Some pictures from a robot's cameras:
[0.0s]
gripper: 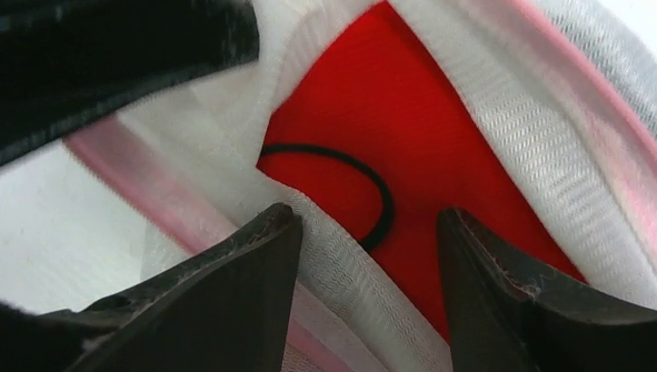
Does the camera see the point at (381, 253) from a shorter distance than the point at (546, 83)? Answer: No
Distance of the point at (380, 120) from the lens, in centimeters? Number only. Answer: 14.5
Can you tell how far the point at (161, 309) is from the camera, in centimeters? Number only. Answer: 7.4
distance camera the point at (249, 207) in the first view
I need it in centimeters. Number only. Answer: 15.5
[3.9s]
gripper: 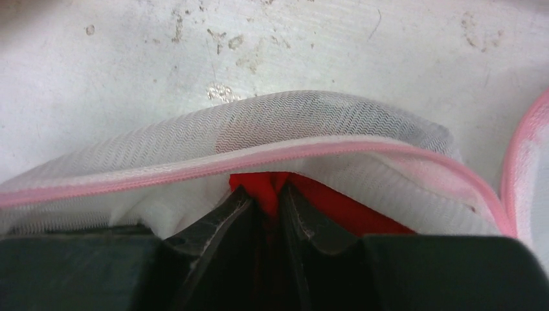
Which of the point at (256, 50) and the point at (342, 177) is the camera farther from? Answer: point at (256, 50)
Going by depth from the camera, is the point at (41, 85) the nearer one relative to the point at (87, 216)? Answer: No
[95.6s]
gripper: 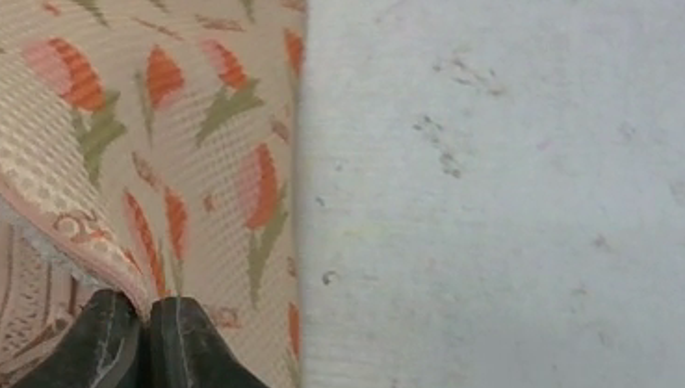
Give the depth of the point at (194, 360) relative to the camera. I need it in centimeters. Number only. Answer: 10.4
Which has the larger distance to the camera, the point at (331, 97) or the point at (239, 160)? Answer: point at (331, 97)
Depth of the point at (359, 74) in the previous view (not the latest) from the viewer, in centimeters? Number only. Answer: 16.3
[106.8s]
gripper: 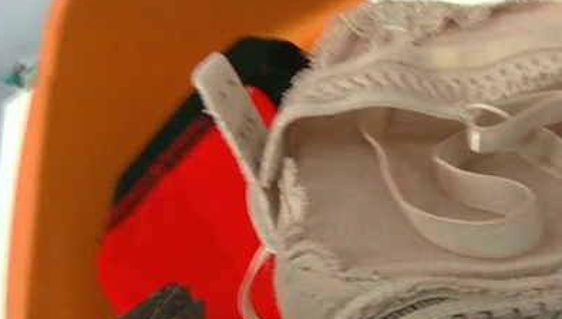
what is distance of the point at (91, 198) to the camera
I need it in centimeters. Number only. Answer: 31.2
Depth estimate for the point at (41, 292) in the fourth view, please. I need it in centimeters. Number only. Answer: 28.6
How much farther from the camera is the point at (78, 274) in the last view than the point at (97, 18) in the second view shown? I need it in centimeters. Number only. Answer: 11.3
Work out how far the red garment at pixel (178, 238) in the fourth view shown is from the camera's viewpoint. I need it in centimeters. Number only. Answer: 26.0
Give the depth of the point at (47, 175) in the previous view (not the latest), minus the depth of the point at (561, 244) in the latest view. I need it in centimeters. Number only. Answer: 5.6
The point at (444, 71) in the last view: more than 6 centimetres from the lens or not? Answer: Yes
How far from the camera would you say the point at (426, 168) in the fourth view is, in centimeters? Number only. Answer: 10.9
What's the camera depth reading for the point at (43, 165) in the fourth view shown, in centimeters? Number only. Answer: 30.4
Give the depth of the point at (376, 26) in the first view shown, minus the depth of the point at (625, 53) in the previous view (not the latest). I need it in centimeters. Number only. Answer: -20.5
